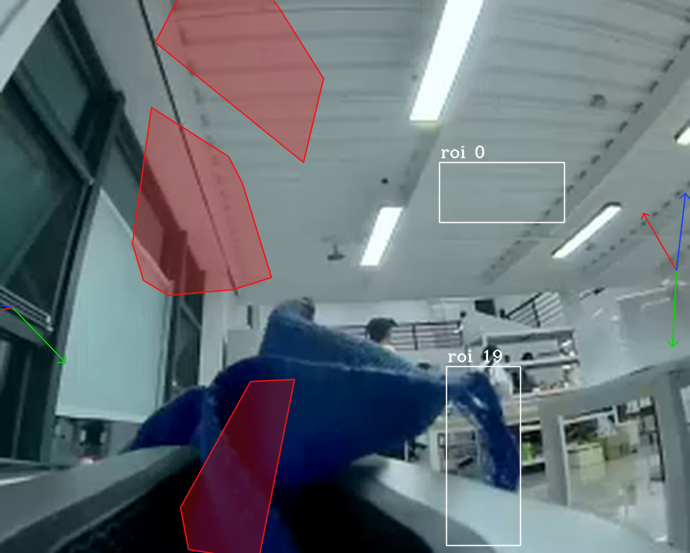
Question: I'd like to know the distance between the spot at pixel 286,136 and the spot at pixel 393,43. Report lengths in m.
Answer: 1.0 m

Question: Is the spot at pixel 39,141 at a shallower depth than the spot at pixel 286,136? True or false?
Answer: true

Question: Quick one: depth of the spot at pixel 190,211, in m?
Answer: 3.0 m

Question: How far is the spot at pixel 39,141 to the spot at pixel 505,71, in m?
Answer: 2.8 m

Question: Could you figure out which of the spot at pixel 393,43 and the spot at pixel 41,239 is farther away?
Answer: the spot at pixel 393,43

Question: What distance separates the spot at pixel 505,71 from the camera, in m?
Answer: 2.4 m

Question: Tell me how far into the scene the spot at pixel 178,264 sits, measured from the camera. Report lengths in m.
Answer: 3.0 m

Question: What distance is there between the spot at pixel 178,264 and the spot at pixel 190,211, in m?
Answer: 0.5 m

